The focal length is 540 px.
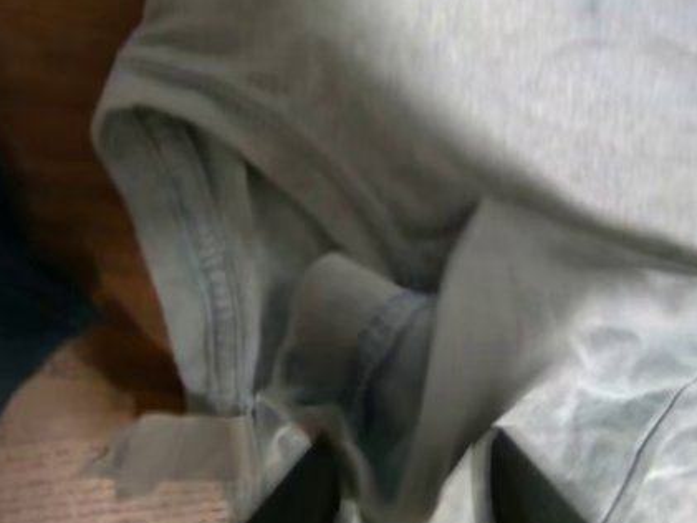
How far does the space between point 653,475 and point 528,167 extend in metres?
0.135

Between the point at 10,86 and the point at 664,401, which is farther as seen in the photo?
the point at 664,401

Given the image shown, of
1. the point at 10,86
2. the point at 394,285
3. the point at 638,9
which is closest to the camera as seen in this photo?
the point at 10,86

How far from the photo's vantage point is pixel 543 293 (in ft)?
0.585

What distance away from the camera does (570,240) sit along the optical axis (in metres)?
0.187

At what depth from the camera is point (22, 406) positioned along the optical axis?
0.471 ft

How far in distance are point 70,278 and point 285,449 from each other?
2.83 inches

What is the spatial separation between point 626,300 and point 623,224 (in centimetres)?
2.9

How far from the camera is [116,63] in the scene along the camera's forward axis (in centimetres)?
14.5

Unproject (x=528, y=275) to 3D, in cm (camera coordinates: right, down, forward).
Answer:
(6.2, 0.5, 17.8)

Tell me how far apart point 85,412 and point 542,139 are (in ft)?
0.528

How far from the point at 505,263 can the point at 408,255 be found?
0.114 ft

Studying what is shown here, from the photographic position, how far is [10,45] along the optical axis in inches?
5.49

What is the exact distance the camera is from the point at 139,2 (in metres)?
0.147

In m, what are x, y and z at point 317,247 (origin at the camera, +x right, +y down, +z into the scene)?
(-0.009, -0.004, 0.161)

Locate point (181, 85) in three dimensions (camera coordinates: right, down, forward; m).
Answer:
(-0.043, -0.046, 0.146)

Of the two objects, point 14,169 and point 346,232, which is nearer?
point 14,169

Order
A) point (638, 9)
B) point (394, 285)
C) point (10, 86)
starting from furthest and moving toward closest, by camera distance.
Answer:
point (638, 9), point (394, 285), point (10, 86)

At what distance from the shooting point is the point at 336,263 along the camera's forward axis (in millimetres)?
162

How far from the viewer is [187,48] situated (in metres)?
0.147

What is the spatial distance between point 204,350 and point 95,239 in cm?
4.0

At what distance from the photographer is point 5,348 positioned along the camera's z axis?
4.91 inches
